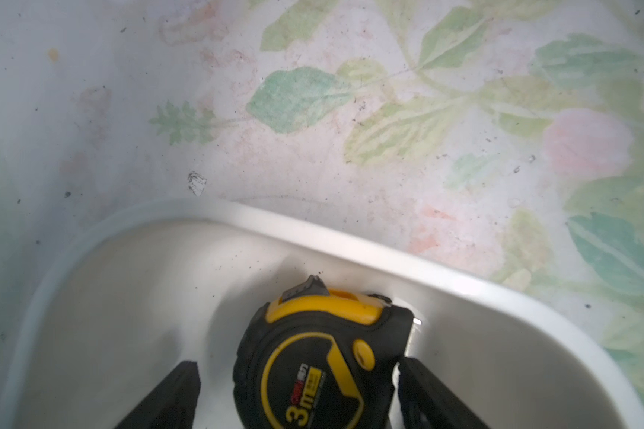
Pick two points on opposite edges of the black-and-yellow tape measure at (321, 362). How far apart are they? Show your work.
Real span: about 5.4 cm
Edges: (240, 341), (392, 381)
Span in the image = sqrt((392 - 240)^2 + (381 - 341)^2) = 157 px
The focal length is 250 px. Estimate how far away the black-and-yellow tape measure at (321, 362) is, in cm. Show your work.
Depth = focal length * real span / span in the image = 250 * 5.4 / 157 = 8.6 cm
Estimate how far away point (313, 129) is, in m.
0.124
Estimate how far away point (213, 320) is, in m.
0.127
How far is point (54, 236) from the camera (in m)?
0.134
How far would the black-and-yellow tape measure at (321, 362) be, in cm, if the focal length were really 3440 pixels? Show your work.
Depth = focal length * real span / span in the image = 3440 * 5.4 / 157 = 118.3 cm
